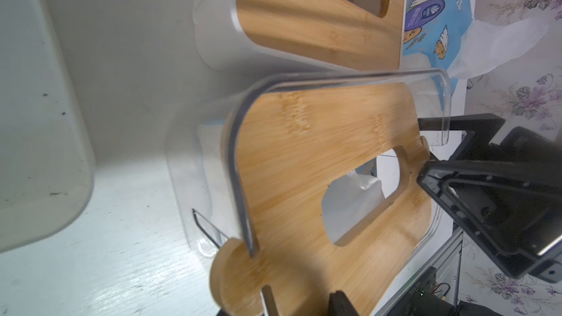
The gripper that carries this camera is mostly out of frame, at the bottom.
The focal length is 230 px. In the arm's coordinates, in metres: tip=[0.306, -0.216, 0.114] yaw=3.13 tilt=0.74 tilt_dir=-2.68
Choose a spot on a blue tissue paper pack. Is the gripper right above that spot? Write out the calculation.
Blue tissue paper pack: pixel (439, 9)
Where the gripper would land: (288, 302)
Offset right in the picture ≈ 0.266 m
Offset up in the picture ≈ 0.199 m
Picture right, in the arm's axes = (cos(yaw), sin(yaw)) = (cos(3.13), sin(3.13)) = (-1.000, 0.012)
Picture up, in the arm's axes = (-sin(yaw), cos(yaw)) = (-0.012, -1.000)
Move = offset right * picture right + offset up * picture up = 0.266 * (-1.000, 0.012) + 0.199 * (-0.012, -1.000) = (-0.268, -0.196) m
Goal = tip + move = (0.306, -0.216) + (-0.268, -0.196) = (0.038, -0.412) m
Length of the move = sqrt((-0.268)^2 + (-0.196)^2) = 0.332 m
Lined up (within 0.02 m)? 0.332 >= 0.02, so no
